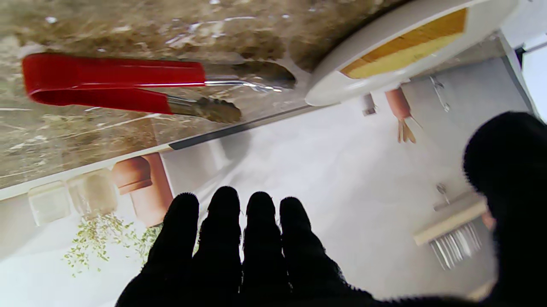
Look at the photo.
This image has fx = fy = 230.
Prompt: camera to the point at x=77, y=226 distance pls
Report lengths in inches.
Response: 20 in

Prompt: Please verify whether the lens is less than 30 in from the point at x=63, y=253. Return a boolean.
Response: true

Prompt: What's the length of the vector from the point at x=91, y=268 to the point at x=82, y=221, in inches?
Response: 4 in

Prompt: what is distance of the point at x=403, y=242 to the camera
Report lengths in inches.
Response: 26 in

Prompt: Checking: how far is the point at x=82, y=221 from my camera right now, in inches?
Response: 20 in

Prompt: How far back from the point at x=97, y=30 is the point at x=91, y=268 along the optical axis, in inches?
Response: 14 in

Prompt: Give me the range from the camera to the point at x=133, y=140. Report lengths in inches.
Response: 15 in

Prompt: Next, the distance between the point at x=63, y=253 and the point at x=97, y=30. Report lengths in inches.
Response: 22 in

